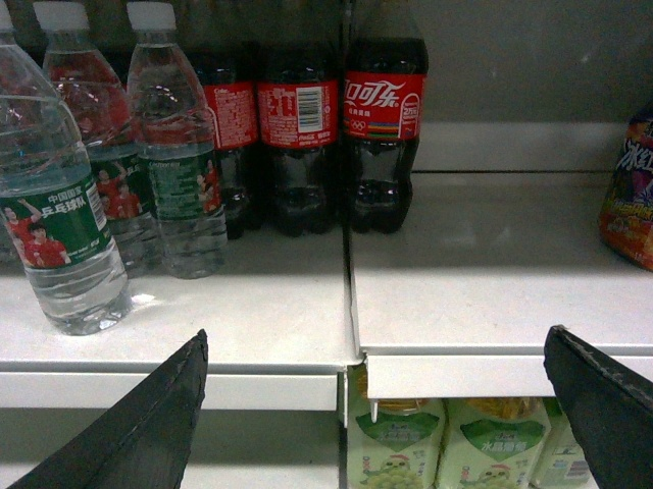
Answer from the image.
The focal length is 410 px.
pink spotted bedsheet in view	no
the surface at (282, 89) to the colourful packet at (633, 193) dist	0.335 meters
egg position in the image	no egg in view
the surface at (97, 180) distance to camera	0.328 meters
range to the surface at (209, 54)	0.357 meters
